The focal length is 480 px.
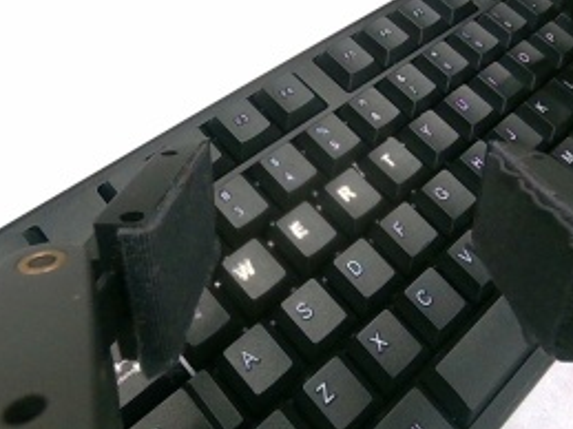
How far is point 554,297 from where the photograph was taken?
0.081 metres

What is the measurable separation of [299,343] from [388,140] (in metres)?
0.070

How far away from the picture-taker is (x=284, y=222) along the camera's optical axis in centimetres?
13.7

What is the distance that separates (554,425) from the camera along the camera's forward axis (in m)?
0.133

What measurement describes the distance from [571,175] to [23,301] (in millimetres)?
97

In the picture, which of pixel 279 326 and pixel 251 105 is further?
pixel 251 105

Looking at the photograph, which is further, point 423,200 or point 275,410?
point 423,200

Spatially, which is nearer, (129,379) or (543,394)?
(129,379)

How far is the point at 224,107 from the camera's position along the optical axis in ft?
0.518

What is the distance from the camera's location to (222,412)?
0.114 m

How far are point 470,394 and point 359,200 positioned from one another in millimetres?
61

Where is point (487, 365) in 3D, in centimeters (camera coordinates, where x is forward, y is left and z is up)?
(12.3, -5.3, -4.0)

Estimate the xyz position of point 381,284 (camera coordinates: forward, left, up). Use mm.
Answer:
(130, -26, -19)

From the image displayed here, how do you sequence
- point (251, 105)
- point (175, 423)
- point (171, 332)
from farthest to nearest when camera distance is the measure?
point (251, 105) > point (175, 423) > point (171, 332)

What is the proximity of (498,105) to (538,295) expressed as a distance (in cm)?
10.1

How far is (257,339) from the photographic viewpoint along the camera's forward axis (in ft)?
0.399

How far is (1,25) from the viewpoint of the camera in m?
0.193

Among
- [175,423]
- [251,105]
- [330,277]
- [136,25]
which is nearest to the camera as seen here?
[175,423]

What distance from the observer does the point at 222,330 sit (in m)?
0.123

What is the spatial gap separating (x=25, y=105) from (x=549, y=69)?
19.2 cm

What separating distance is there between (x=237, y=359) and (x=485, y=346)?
0.066 m

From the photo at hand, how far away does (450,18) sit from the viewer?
0.185 meters

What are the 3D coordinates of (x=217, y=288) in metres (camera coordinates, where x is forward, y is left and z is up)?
(0.131, 0.018, -0.020)
